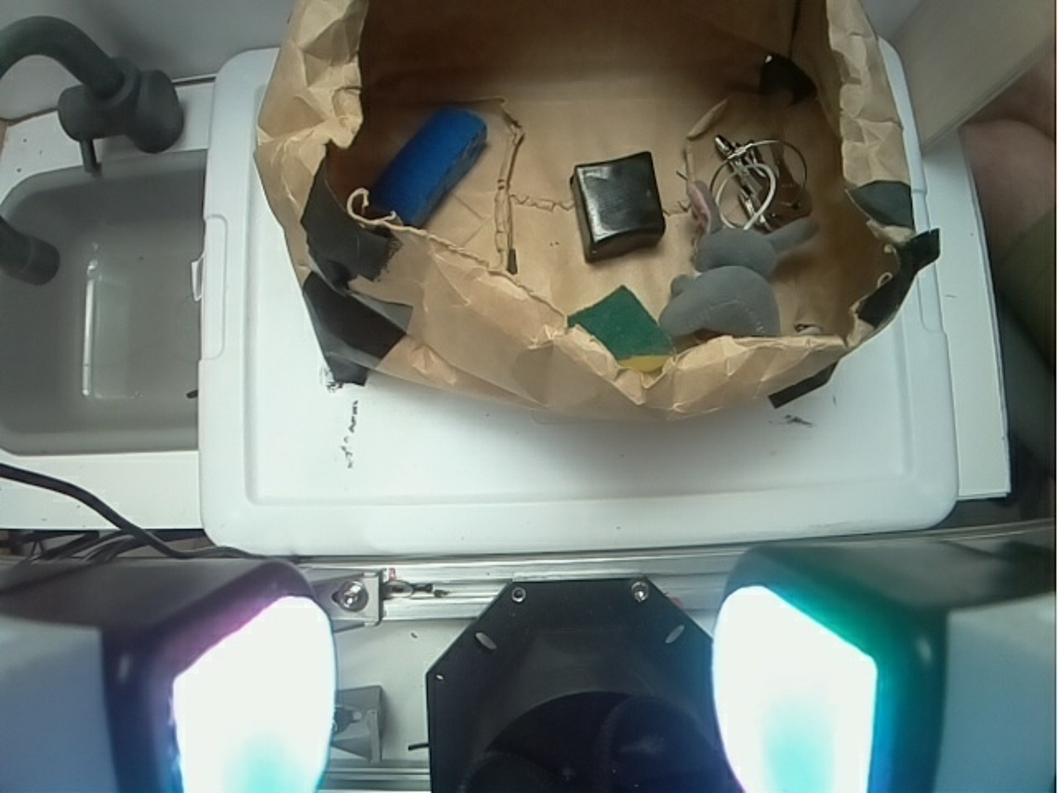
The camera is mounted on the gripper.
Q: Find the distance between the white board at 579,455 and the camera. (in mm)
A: Approximately 290 millimeters.
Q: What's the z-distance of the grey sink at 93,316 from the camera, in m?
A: Depth: 0.316 meters.
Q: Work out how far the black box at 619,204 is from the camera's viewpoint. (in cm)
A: 28.3 centimeters or so.
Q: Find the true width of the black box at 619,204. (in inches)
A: Roughly 1.7 inches.
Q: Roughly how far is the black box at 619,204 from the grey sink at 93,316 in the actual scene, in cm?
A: It comes to 31.5 centimeters.
